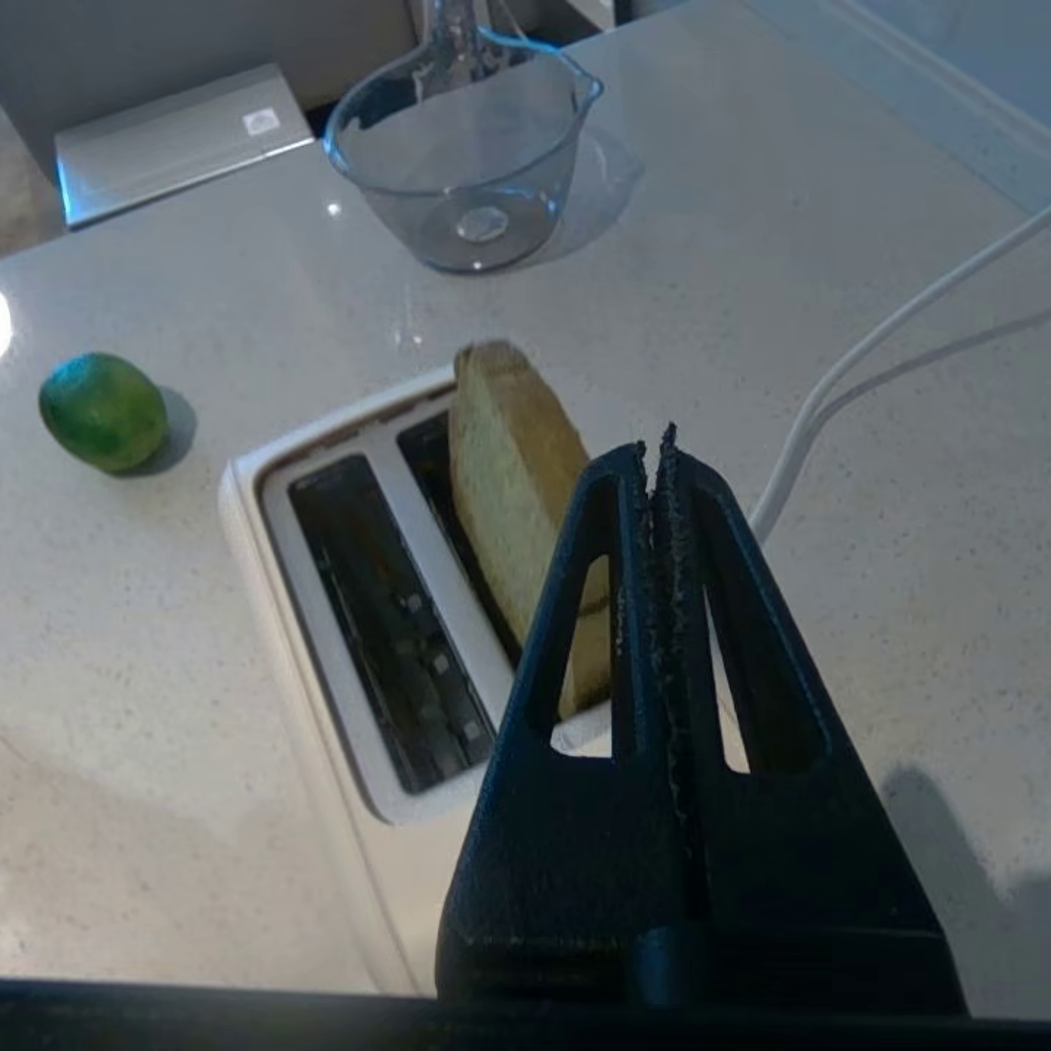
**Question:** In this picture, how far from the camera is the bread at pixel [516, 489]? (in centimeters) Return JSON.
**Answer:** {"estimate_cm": 25.1}

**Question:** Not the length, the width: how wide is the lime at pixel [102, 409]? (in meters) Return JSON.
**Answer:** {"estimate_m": 0.075}

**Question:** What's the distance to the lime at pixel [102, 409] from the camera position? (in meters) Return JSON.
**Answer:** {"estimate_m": 0.528}

